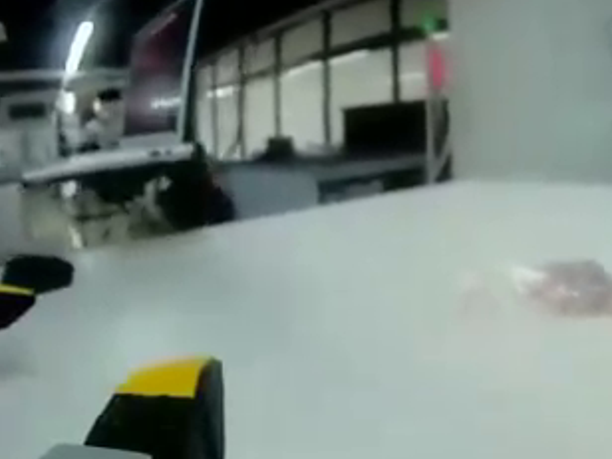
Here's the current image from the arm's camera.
Is the point at (257, 46) nearer the camera than the point at (569, 64), or is it the reverse? Format: JSON
=> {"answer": "point at (569, 64)"}
Is the point at (255, 68) nearer the camera than the point at (110, 312), or is it the reverse? Format: JSON
=> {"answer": "point at (110, 312)"}
Is the point at (265, 126) nearer the camera than the point at (432, 273), or is it the reverse? Format: JSON
=> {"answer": "point at (432, 273)"}
Checking: how far is the point at (285, 24) from my camera right now in feet? Format: JSON
=> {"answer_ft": 15.5}
Tell me the distance between the point at (257, 46) and the point at (569, 64). Measure in feet. Format: JSON
=> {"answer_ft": 13.5}
How far off is the point at (110, 312) from the point at (255, 68) in feet? Format: JSON
=> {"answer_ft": 17.7}
